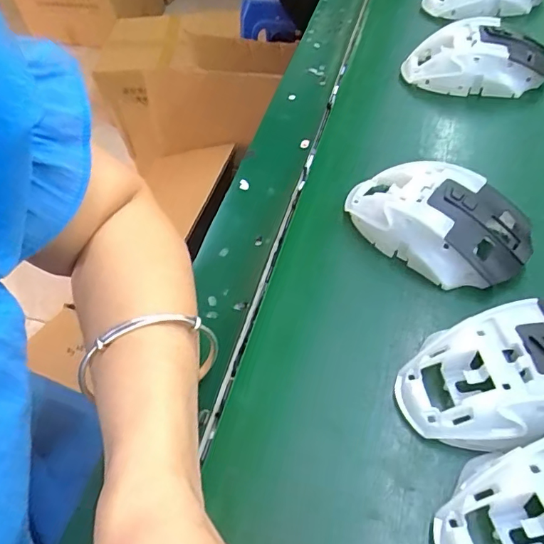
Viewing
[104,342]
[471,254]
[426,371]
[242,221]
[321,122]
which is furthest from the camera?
[321,122]

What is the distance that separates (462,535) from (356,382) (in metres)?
0.088

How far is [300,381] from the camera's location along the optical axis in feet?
0.917

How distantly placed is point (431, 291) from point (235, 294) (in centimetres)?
11.9

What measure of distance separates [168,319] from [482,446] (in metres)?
0.161

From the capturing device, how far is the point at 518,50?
15.05 inches

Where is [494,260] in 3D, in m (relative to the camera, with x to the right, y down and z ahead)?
(0.128, -0.006, 0.282)

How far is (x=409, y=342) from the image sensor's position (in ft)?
0.898

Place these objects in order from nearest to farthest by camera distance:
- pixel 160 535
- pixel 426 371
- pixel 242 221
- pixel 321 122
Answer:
pixel 160 535 → pixel 426 371 → pixel 242 221 → pixel 321 122

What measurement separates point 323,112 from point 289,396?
0.247 meters

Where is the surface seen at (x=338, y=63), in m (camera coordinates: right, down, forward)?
(0.062, -0.194, 0.449)

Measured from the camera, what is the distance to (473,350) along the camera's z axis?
238mm

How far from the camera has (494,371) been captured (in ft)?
0.761

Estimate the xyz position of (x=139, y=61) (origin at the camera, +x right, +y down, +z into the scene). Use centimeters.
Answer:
(-43.6, -69.1, 157.9)

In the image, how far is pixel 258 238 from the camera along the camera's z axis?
0.328m

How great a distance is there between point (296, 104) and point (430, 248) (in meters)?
0.199

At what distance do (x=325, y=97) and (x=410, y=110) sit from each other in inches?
2.87

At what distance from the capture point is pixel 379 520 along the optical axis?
0.731 feet

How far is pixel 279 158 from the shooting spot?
37.4 centimetres

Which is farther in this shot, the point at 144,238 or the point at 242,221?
the point at 242,221

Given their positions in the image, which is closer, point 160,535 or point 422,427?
point 160,535

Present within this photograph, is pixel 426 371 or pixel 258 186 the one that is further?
pixel 258 186

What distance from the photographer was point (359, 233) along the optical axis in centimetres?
32.8
